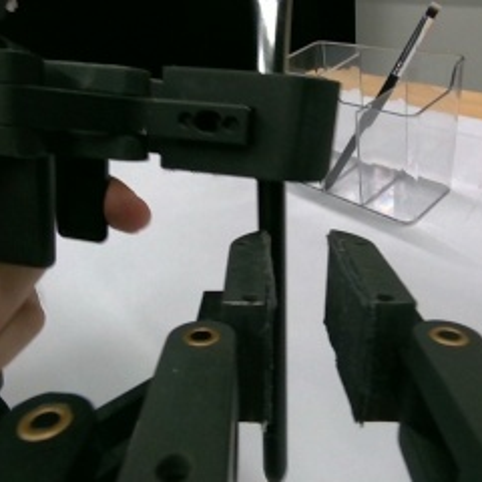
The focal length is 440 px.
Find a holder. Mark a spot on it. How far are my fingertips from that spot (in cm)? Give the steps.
Where the fingertips would meet: pixel (294, 265), depth ≈ 11.2 cm
Holder: pixel (394, 175), depth ≈ 29.4 cm
Forward = object depth - fingertip depth = 29.4 - 11.2 = 18.2 cm
Right of the fingertips ≈ 8.2 cm
Down from the fingertips ≈ -5.0 cm
Distance = √(forward² + right² + down²) = √(18.2² + 8.2² + (-5.0)²) = 20.6 cm
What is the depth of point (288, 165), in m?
0.101
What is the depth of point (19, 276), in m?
0.144
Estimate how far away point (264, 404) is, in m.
0.080
